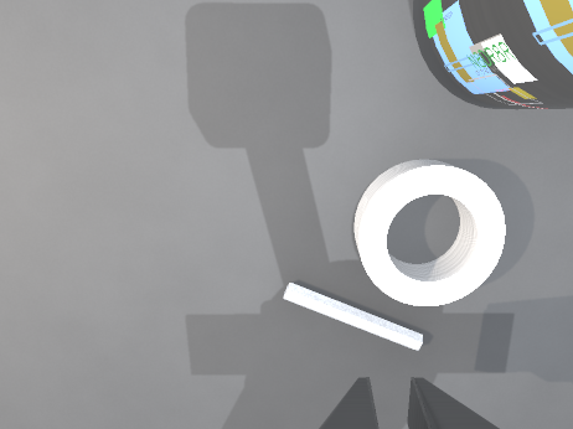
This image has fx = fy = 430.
Is the driver bit still farther away than 3.9 in along the line the tool tip is pointing?
A: Yes
B: No
Answer:
B
The surface at (552, 217) and the roll of tape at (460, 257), which one is more close to the robot fingers?
A: the roll of tape
B: the surface at (552, 217)
Answer:
A
gripper has to go left to reach the surface at (39, 239)?
A: No
B: Yes
Answer:
B
Does the robot need to move its hand up or down, as its camera sees things, to point at the surface at (39, 239)?
A: down
B: up
Answer:
B
What depth does the camera see the surface at (39, 239) at?
A: 3.0 in
B: 1.4 in
C: 14.2 in
D: 6.5 in
Answer:
D
